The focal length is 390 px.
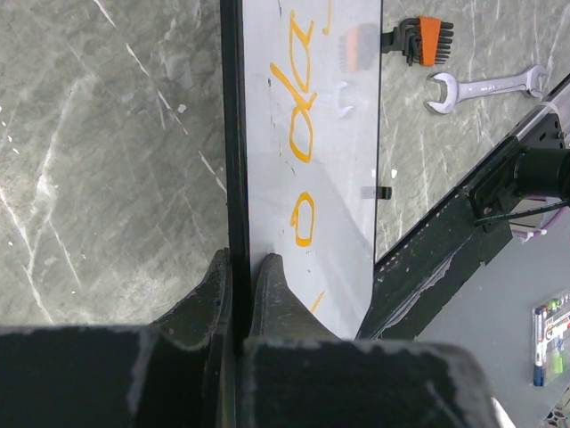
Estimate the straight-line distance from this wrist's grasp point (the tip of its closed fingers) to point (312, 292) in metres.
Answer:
0.055

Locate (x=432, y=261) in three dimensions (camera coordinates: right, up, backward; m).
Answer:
(0.183, -0.059, -0.484)

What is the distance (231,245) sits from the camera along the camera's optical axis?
12.7cm

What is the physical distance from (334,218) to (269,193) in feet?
0.256

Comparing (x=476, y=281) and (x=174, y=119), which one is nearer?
(x=174, y=119)

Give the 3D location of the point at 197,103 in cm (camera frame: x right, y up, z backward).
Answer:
(-7.4, 9.2, -31.9)

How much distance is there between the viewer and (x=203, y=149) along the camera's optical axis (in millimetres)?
328

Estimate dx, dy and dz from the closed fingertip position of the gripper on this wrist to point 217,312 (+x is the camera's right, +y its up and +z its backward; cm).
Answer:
(-0.3, -0.4, 6.1)

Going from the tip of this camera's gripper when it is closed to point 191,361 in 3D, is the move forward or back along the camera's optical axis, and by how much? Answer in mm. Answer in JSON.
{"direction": "back", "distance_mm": 104}

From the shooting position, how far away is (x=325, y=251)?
0.205 m

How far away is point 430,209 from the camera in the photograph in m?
0.473

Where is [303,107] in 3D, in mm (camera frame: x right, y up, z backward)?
(8, 47, -170)

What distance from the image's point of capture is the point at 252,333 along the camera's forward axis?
0.258ft

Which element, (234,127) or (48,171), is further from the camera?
(48,171)

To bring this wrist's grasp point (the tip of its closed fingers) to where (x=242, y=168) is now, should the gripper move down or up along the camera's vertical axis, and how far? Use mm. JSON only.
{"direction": "up", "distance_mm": 33}

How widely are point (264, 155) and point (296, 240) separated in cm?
4.7

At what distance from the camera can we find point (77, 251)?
29.0 centimetres

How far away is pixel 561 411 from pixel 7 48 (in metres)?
0.962

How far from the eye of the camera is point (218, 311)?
8.9cm

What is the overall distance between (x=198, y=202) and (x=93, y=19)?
0.520 feet

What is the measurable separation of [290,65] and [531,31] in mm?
520

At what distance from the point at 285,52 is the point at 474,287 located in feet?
1.610

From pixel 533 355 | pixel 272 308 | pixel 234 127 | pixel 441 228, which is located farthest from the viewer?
pixel 533 355

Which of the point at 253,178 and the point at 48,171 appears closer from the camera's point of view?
the point at 253,178

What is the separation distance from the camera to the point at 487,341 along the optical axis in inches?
22.40

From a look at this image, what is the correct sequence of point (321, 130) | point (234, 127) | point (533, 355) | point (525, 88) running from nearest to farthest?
point (234, 127), point (321, 130), point (525, 88), point (533, 355)

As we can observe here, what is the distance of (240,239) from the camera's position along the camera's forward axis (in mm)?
125
